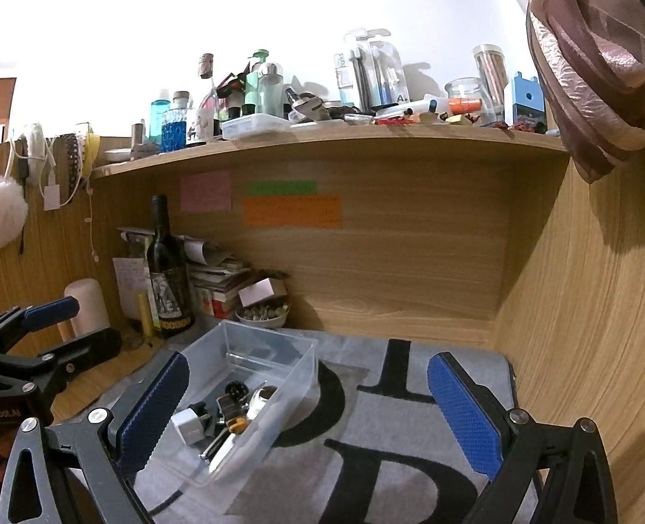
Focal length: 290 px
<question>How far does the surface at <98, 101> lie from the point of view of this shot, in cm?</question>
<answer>67.2 centimetres.</answer>
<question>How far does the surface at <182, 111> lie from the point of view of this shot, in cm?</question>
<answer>38.2 centimetres.</answer>
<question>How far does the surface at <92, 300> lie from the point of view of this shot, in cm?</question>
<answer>40.1 centimetres.</answer>
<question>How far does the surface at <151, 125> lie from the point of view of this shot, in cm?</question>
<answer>45.8 centimetres.</answer>
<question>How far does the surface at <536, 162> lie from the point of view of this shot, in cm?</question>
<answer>30.9 centimetres.</answer>
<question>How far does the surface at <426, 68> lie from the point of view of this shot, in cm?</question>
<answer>43.3 centimetres.</answer>
